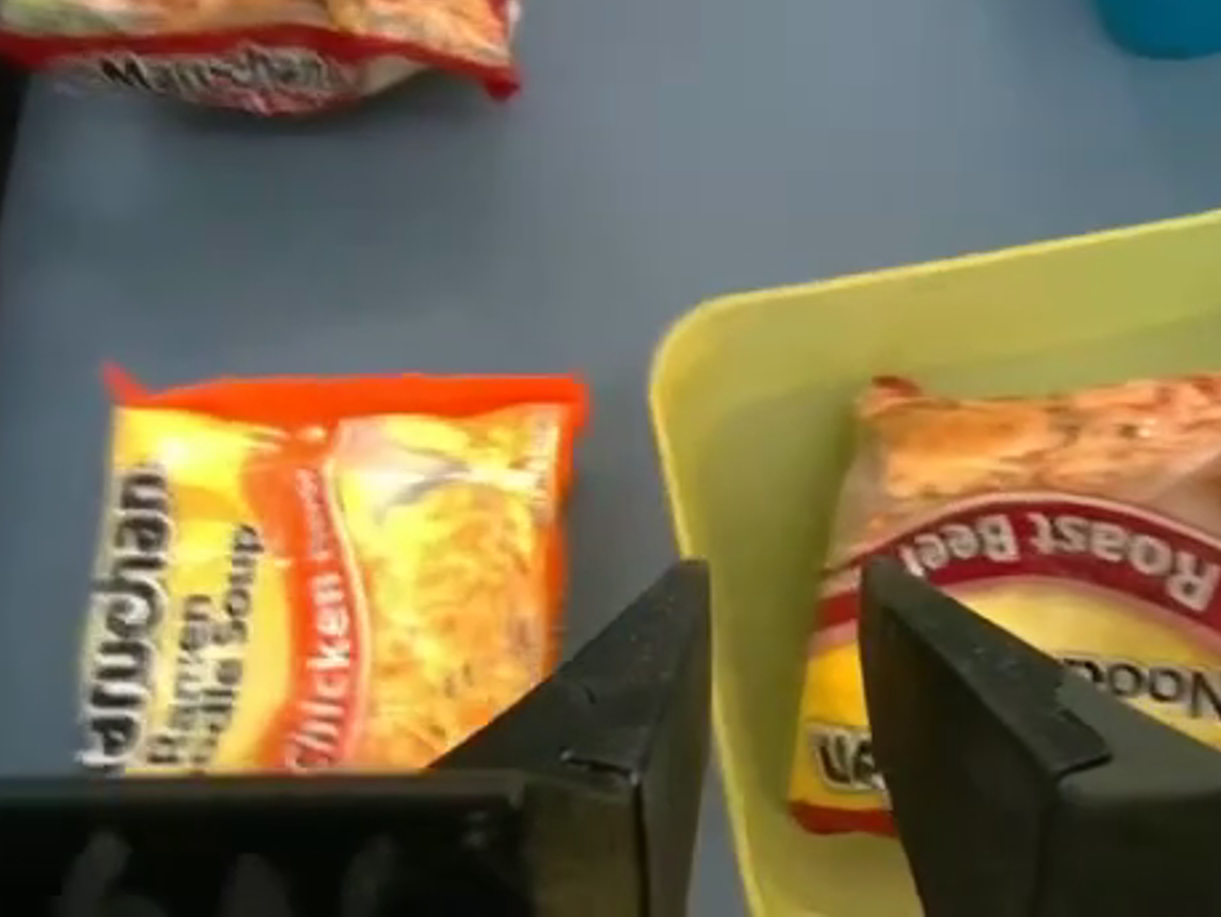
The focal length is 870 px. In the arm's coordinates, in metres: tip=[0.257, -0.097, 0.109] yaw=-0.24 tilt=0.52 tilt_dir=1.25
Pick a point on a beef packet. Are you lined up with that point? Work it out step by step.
Beef packet: at (270, 35)
Where the gripper would land: (729, 593)
Error right in the image ≈ -0.115 m
Error up in the image ≈ 0.136 m
Image right, in the arm's axes = (cos(yaw), sin(yaw)) = (cos(-0.24), sin(-0.24)) = (0.971, -0.238)
Image up, in the arm's axes = (-sin(yaw), cos(yaw)) = (0.238, 0.971)
Move = error right * image right + error up * image up = -0.115 * (0.971, -0.238) + 0.136 * (0.238, 0.971) = (-0.079, 0.159) m
New position = tip + move = (0.257, -0.097) + (-0.079, 0.159) = (0.178, 0.062) m
Length of the move = sqrt((-0.079)^2 + 0.159^2) = 0.178 m
Lined up (within 0.02 m)? 0.178 >= 0.02, so no
